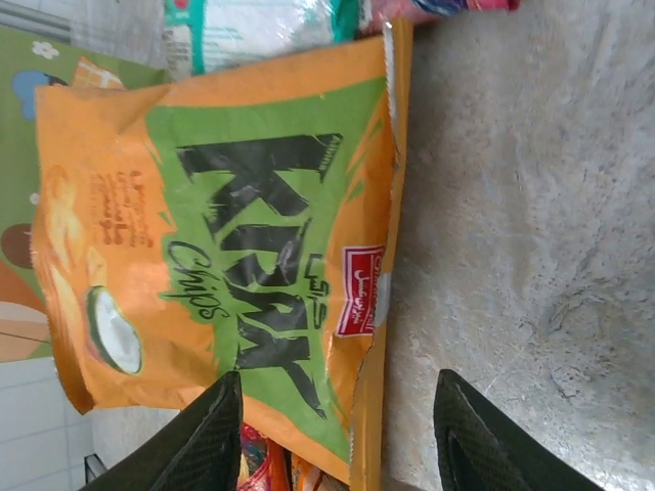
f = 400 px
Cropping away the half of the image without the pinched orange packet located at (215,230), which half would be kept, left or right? Left.
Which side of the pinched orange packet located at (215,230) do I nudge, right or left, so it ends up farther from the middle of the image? Right.
